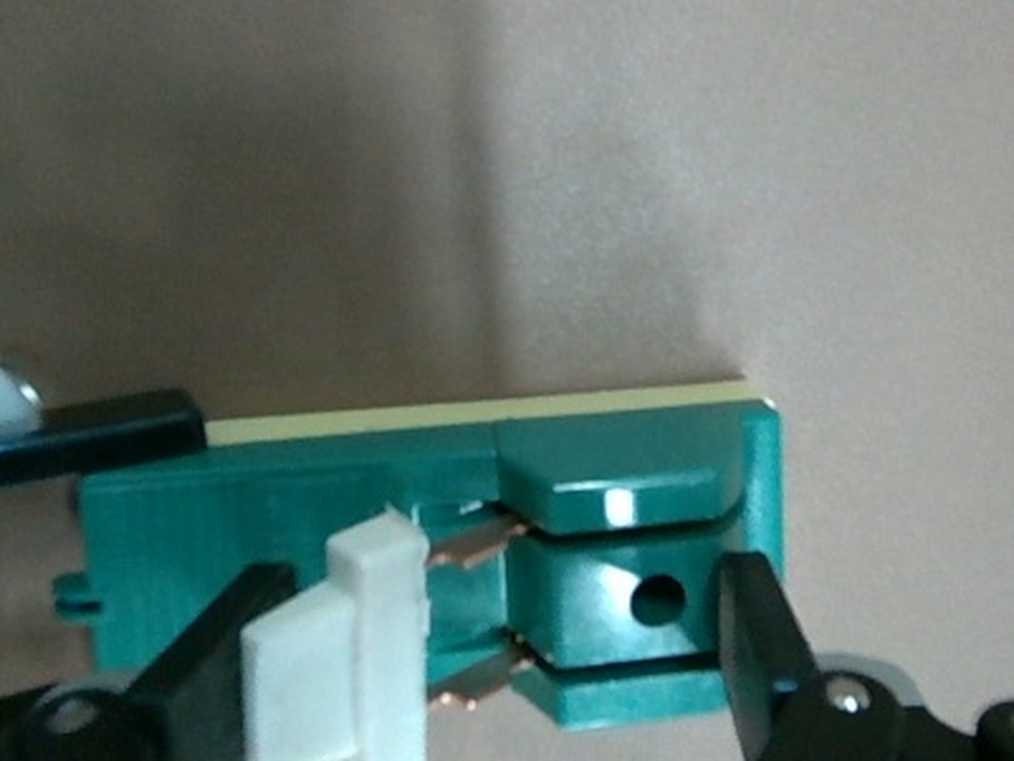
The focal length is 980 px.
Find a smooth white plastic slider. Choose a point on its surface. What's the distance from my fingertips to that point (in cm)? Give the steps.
Where the fingertips would meet: pixel (503, 608), depth ≈ 16.4 cm
Smooth white plastic slider: pixel (335, 663), depth ≈ 13.2 cm
Forward = object depth - fingertip depth = 13.2 - 16.4 = -3.2 cm
Right of the fingertips ≈ -2.1 cm
Down from the fingertips ≈ -0.4 cm
Total distance = sqrt(forward^2 + right^2 + down^2) = sqrt((-3.2)^2 + (-2.1)^2 + (-0.4)^2) = 3.8 cm
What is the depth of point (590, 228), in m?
0.19
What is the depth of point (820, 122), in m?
0.20
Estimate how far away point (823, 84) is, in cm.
19.5
